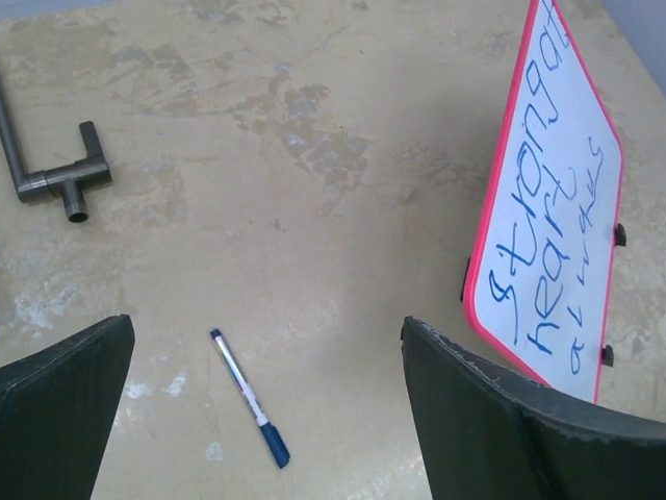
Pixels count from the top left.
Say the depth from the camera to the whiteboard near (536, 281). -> About 14.8 in
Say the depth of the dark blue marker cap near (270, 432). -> About 16.3 in
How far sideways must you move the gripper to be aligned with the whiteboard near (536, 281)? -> Right: 8.6 in
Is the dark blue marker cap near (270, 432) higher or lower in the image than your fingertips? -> Lower
